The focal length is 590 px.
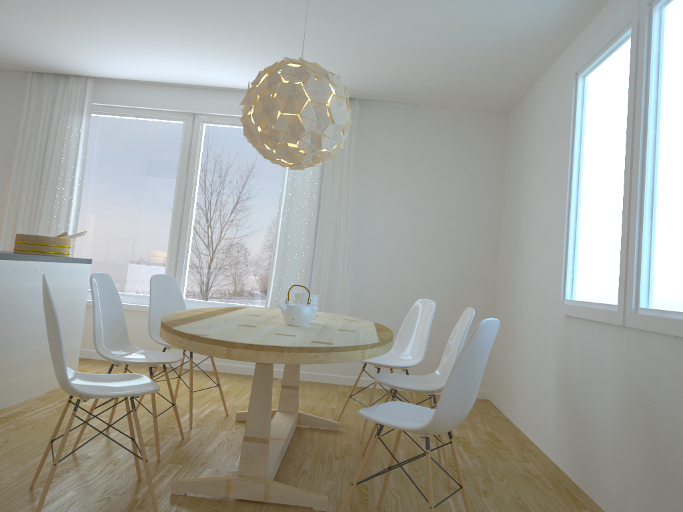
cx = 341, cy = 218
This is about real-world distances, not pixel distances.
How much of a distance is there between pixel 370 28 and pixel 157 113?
274 centimetres

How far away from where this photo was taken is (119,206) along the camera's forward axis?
19.1 feet

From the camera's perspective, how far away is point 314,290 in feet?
18.1

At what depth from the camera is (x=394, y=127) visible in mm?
5715

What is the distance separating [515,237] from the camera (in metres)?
4.99

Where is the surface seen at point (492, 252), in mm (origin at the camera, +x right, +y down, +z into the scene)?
(1423, 316, 5562)

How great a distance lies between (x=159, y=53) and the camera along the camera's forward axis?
4.92 metres

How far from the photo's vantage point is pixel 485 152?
566 centimetres

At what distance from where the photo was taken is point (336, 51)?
14.8 ft

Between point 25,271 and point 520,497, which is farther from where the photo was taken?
point 25,271

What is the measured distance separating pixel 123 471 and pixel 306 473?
2.89ft

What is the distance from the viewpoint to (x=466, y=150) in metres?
5.67

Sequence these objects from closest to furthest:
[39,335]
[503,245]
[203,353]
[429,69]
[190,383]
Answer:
[203,353] < [190,383] < [39,335] < [429,69] < [503,245]

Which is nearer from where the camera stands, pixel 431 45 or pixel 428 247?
pixel 431 45

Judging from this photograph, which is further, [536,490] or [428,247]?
[428,247]

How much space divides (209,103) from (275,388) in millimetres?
2793

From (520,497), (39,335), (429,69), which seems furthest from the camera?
(429,69)

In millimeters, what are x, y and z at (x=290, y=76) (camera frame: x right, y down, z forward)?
(-273, -762, 3156)

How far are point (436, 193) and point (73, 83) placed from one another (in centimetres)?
371

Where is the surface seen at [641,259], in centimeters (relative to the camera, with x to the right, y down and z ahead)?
(134, 18, 264)

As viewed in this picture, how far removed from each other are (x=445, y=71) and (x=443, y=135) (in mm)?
1045

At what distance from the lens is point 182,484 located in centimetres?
255

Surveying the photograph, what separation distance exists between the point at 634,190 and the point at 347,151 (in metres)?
3.23
